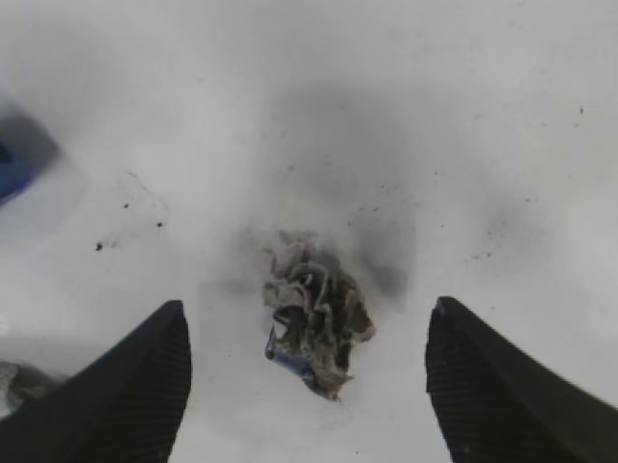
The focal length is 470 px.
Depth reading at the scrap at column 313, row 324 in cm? 12.0 cm
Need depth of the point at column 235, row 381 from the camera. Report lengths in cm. 14.4 cm
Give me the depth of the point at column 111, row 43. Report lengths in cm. 11.0 cm
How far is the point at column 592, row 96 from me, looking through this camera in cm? 11.7 cm
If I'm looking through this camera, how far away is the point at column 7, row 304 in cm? 13.3 cm
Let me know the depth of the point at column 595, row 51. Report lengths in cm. 11.3 cm
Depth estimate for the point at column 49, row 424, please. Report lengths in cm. 6.9 cm
